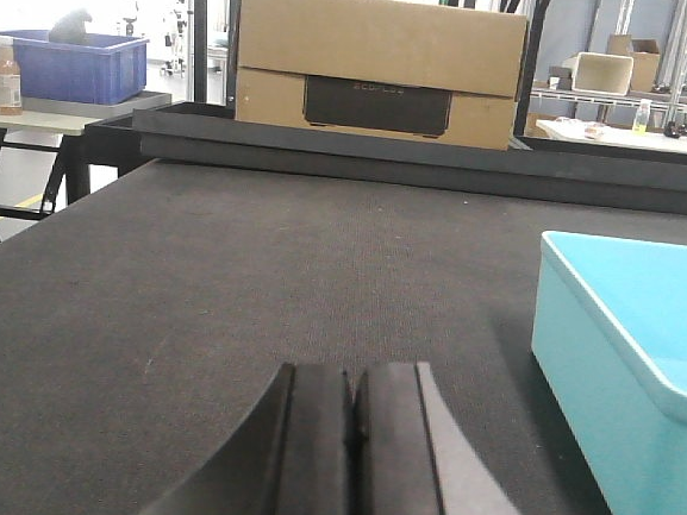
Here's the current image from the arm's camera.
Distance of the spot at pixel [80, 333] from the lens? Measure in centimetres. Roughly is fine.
45 cm
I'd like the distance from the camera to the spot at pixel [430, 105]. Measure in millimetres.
957 mm
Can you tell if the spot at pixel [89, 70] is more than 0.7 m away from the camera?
yes
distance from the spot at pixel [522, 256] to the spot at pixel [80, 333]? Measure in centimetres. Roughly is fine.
49 cm
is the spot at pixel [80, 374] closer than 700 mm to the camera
yes
